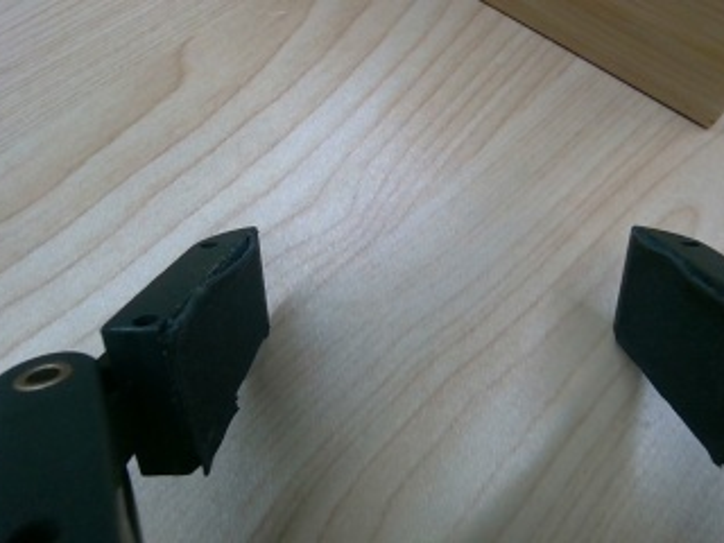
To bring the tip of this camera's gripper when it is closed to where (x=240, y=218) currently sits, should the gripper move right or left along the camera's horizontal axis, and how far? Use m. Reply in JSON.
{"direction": "left", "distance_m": 0.043}

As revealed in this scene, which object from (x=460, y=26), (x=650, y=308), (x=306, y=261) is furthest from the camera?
(x=460, y=26)

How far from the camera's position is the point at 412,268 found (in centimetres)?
10.7

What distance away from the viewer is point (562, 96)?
0.12m

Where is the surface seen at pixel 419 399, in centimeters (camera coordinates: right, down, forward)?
(1.1, 2.5, 9.5)

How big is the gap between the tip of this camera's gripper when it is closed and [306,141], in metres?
0.04

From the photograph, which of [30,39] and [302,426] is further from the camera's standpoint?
[30,39]

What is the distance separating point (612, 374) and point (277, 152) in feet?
0.30

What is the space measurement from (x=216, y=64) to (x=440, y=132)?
0.06 m

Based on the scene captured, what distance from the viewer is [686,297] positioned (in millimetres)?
70

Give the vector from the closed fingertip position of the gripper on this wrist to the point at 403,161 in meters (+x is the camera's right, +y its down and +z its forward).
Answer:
(-0.005, -0.022, 0.012)

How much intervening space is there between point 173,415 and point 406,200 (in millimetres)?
68

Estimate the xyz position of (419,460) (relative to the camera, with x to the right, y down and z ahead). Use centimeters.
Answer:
(1.1, 3.5, 9.0)

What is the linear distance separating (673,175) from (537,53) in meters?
0.05

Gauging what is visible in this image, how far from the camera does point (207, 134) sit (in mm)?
127

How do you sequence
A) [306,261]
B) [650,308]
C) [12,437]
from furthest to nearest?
[306,261] → [650,308] → [12,437]

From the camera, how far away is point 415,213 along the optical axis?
0.369 ft

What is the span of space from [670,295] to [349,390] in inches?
2.35

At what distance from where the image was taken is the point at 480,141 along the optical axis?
0.12 metres

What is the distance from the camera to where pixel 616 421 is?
9.0 centimetres

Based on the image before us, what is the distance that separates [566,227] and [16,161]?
0.13 meters

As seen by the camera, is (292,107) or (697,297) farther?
(292,107)

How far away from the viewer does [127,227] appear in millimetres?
117

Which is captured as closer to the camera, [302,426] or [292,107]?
[302,426]

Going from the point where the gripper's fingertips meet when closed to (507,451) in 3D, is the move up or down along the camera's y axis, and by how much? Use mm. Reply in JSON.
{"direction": "down", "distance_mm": 38}

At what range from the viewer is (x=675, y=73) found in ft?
0.37

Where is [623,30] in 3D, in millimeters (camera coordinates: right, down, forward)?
(65, -60, 116)
